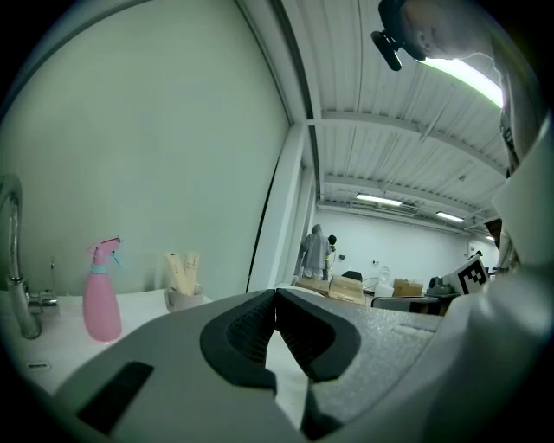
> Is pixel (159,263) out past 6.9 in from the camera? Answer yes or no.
yes
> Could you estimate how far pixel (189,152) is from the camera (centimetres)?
50.4 cm
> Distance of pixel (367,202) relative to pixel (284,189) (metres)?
3.756 m
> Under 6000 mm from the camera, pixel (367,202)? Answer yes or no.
yes
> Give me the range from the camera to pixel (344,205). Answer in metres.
4.165 m
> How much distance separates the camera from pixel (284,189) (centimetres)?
137.6 cm
